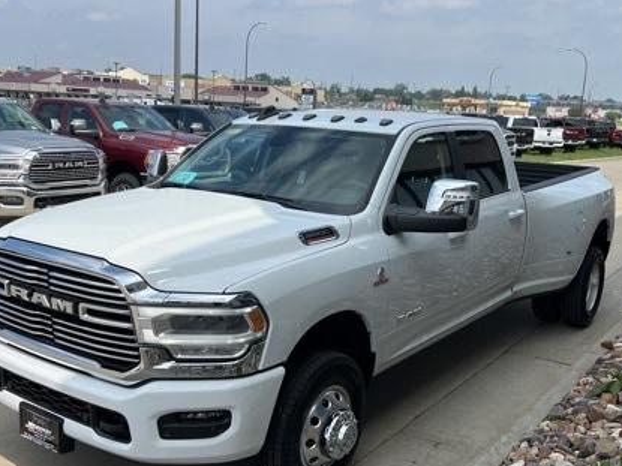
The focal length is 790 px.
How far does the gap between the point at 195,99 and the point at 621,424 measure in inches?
1321

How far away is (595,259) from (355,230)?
151 inches

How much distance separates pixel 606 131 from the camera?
45.2 m

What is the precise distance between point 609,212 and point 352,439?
4.39 meters

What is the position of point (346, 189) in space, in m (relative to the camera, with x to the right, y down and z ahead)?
(0.19, -0.23, 4.29)

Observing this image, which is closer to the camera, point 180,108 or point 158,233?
point 158,233

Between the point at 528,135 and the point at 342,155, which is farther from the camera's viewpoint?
the point at 528,135

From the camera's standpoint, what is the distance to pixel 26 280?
3.54 meters

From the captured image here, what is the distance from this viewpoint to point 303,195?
432 centimetres

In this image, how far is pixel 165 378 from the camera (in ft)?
10.5

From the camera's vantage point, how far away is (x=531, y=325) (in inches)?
279

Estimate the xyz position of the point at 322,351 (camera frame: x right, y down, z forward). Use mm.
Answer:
(56, 553, 3667)

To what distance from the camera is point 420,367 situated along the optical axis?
577 cm

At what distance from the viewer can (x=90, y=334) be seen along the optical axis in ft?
10.9

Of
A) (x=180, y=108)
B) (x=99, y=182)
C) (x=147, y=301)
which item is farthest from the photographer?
(x=180, y=108)

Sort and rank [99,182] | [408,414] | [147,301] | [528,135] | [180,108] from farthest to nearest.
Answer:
[528,135], [180,108], [99,182], [408,414], [147,301]

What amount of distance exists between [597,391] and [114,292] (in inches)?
128

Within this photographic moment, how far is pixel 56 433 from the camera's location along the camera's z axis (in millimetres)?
3423

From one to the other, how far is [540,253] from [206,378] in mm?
3552

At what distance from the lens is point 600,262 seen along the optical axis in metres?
7.19

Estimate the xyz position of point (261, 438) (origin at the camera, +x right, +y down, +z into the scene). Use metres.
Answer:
(-0.21, 0.88, 3.35)

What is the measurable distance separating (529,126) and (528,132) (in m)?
2.22

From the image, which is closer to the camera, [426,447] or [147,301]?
[147,301]
